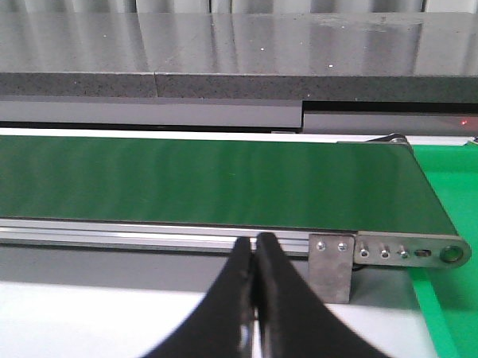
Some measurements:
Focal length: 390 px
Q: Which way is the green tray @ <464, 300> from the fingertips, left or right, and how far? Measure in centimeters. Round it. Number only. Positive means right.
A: 17
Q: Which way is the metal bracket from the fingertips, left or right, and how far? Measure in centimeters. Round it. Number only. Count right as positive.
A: 6
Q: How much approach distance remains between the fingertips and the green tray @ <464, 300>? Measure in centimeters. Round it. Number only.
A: 16
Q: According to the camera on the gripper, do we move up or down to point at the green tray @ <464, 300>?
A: down
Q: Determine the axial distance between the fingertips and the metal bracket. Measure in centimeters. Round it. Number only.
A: 16
